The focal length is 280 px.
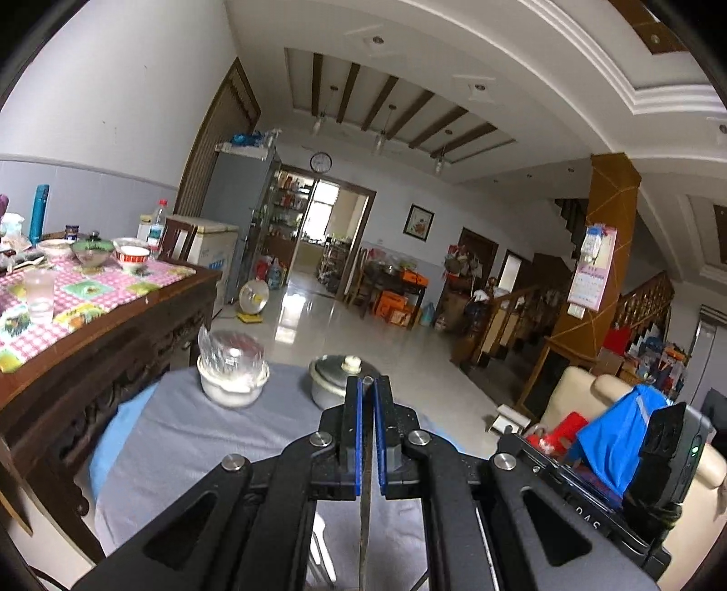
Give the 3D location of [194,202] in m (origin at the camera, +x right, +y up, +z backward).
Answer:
(-1.770, 1.155, -2.380)

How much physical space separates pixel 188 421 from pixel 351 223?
4816 mm

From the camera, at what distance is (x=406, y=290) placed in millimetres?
4510

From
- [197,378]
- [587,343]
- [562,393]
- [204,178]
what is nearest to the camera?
[197,378]

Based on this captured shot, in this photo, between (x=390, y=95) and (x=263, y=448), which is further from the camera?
(x=390, y=95)

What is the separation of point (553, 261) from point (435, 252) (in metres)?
2.658

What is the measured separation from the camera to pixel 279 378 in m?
0.789

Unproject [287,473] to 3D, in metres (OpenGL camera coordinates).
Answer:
(-0.020, -0.042, -0.062)

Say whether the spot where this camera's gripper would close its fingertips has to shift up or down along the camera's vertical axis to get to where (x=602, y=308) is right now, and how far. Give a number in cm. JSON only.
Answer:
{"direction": "up", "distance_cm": 6.3}

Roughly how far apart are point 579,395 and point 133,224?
331.4 centimetres

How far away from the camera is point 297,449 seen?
0.073 metres

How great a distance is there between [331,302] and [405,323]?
127.7 cm

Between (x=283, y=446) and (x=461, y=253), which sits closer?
(x=283, y=446)

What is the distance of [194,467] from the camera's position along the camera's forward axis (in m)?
0.372

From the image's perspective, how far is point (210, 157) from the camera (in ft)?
7.577

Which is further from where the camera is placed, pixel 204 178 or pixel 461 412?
pixel 204 178

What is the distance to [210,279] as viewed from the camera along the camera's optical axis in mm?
865

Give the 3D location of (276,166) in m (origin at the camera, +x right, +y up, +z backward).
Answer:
(-1.037, 1.738, -2.887)

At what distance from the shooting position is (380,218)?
475.3 cm

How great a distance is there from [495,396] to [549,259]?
4.051 meters

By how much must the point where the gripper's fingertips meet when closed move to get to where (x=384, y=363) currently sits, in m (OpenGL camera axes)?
(0.213, -0.480, -2.656)

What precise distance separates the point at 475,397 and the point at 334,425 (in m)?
2.872

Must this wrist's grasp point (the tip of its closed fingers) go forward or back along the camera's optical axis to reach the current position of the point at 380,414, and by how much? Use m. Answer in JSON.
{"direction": "back", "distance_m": 0.035}

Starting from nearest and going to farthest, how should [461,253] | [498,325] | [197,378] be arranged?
[197,378]
[498,325]
[461,253]

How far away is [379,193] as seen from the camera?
461.8cm

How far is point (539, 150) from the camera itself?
220.8cm

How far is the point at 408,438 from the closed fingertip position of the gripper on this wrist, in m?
0.052
